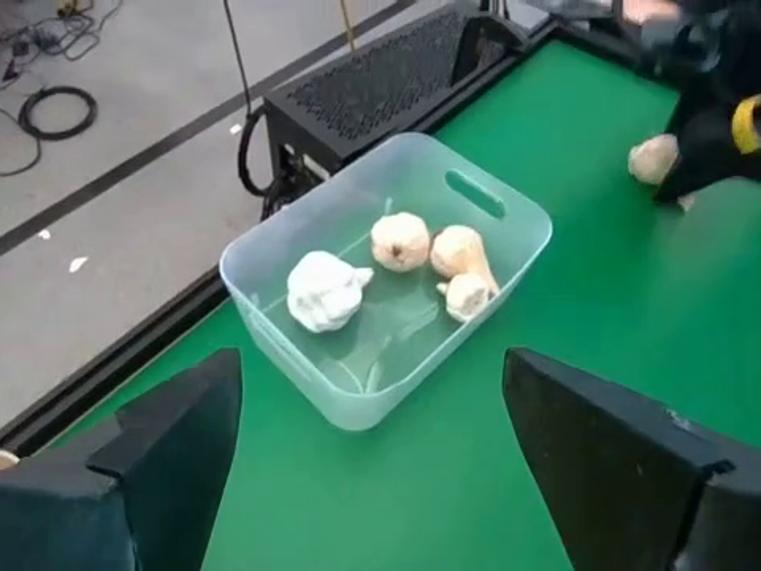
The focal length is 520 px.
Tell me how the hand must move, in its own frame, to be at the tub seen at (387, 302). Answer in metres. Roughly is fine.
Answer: Right: 0.04 metres, down: 0.09 metres and forward: 0.28 metres.
